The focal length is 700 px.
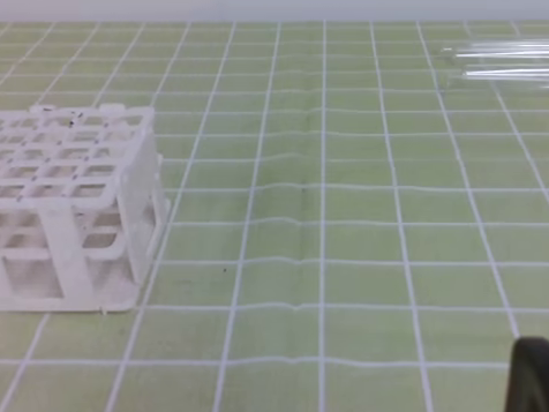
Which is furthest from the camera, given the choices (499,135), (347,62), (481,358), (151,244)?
(347,62)

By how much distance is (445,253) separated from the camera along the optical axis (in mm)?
403

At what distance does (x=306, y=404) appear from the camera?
311 mm

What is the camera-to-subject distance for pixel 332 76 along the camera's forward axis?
62.4 cm

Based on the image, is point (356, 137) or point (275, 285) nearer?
point (275, 285)

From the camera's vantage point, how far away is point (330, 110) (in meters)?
0.568

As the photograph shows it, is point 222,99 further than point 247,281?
Yes

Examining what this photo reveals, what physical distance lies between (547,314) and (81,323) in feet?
0.786

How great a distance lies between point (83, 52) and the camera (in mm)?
689

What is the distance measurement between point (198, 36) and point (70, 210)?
421 millimetres

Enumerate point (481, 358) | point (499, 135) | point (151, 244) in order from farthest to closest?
point (499, 135)
point (151, 244)
point (481, 358)

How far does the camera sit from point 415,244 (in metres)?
0.410

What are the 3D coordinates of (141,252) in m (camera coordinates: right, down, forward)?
(-0.075, 0.026, 0.395)

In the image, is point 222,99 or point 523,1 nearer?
point 222,99

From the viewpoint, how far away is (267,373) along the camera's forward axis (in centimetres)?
32.7

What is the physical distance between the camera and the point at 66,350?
1.126 ft

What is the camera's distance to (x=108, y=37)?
723 mm

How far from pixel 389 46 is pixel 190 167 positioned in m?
0.284

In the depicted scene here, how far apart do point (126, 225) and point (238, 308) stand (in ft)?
0.240

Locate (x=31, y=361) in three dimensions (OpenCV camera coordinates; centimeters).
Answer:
(-11.6, 7.5, 33.8)

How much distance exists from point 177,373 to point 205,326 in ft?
0.112

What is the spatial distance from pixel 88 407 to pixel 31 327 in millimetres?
68

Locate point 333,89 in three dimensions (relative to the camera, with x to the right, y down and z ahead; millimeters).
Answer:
(51, -99, 601)
